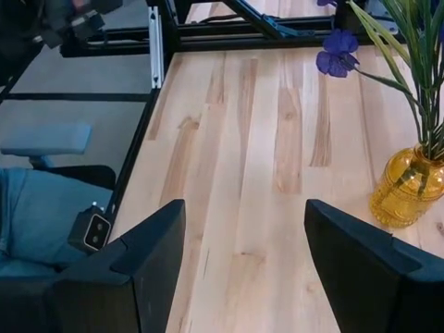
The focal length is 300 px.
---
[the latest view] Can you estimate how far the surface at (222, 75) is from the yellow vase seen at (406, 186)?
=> approximately 0.394m
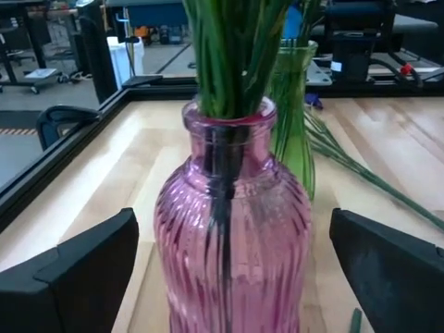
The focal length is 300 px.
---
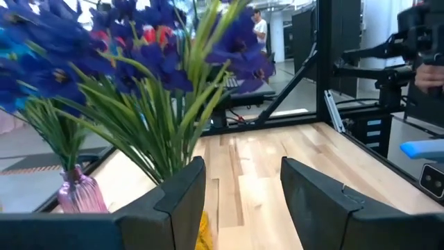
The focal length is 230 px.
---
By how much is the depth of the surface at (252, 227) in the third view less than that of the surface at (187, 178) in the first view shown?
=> 0.113m
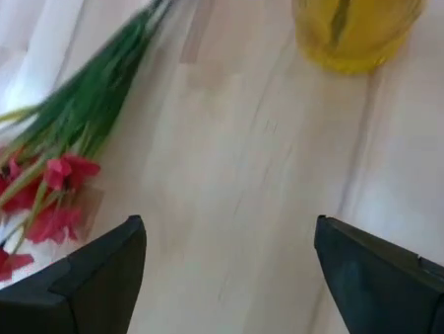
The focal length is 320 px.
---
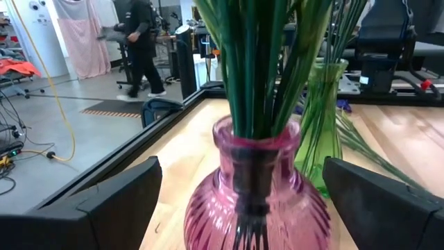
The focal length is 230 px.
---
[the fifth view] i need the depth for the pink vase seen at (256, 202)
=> approximately 0.095m
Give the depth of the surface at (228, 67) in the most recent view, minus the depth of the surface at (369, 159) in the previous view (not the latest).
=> -0.091m
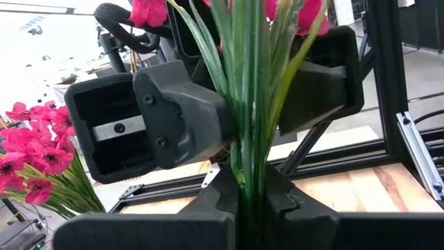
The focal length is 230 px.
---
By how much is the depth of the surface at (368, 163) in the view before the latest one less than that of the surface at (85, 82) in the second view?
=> 3.353m
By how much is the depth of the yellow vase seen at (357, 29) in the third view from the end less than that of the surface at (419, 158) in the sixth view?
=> 0.222m
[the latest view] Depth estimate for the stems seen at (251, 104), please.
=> approximately 0.082m
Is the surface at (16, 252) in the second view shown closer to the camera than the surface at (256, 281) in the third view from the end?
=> no
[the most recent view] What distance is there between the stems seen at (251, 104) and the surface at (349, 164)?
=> approximately 0.475m
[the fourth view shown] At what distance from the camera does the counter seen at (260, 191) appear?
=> approximately 0.185m
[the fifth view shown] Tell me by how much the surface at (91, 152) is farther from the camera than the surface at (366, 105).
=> approximately 1.570m
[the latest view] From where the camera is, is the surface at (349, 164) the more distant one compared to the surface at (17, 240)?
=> no
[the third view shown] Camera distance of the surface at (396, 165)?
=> approximately 0.473m
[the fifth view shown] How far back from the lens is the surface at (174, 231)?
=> approximately 0.192m
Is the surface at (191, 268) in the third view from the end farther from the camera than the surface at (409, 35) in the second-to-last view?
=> no
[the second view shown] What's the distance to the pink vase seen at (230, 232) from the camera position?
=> approximately 0.096m
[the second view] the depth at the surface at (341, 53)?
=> approximately 0.461m
